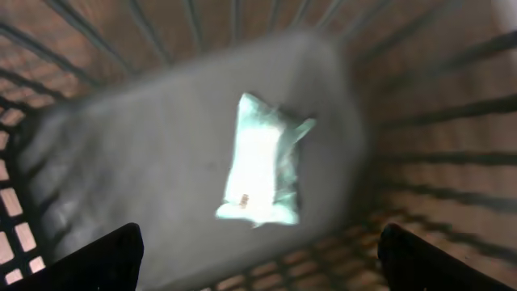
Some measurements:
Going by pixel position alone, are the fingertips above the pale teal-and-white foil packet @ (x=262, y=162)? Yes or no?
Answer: No.
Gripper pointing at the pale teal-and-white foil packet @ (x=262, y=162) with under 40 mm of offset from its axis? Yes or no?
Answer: No.
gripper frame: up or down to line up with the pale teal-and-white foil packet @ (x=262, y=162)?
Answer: Down.
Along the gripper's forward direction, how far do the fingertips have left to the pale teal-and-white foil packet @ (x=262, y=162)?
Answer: 7.3 in.
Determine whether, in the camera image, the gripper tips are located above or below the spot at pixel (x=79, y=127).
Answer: Below.
